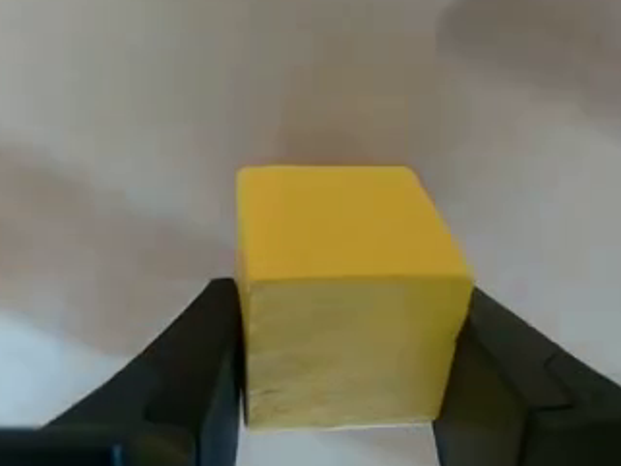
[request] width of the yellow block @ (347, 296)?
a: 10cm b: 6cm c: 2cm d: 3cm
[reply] d
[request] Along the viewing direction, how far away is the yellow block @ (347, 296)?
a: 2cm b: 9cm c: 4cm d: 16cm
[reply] b
